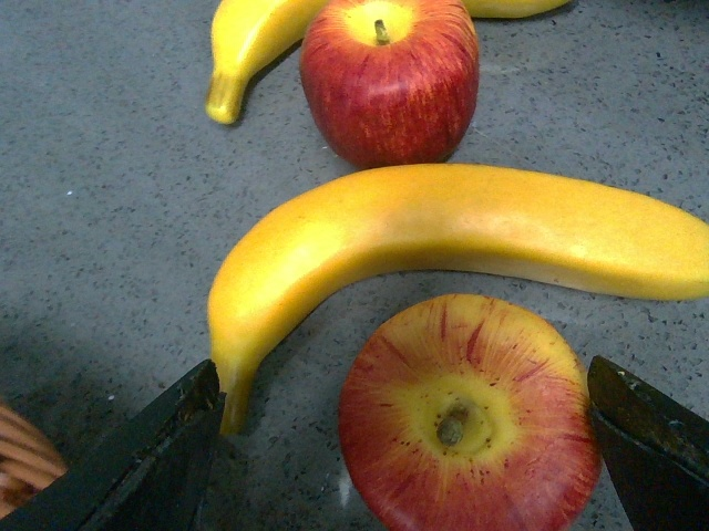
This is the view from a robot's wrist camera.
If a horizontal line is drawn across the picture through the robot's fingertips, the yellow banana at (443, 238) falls above it.
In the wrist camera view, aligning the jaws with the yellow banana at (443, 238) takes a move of 0.8 in right and 0.2 in up.
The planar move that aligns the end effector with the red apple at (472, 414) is 0.8 in right and 0.6 in down.
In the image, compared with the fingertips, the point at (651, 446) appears lower.
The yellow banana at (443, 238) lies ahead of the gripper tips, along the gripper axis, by 2.3 in.
